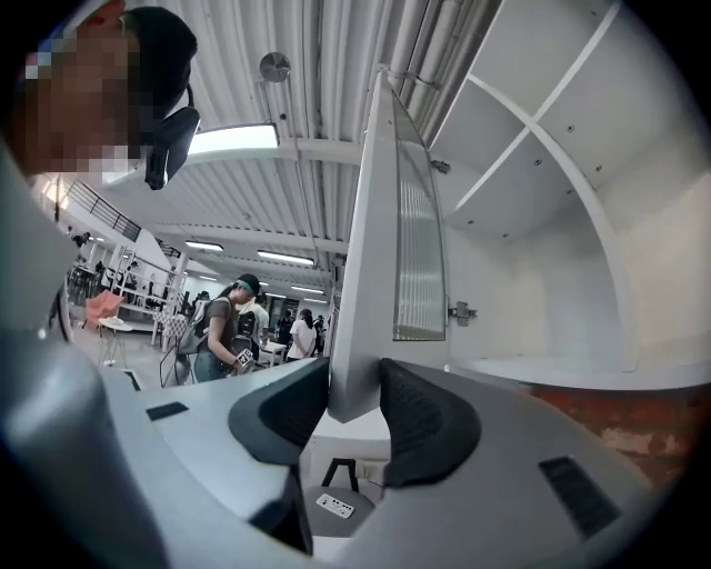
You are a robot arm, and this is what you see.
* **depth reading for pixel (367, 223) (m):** 0.1
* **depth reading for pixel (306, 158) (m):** 1.3
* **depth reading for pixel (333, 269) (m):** 3.8
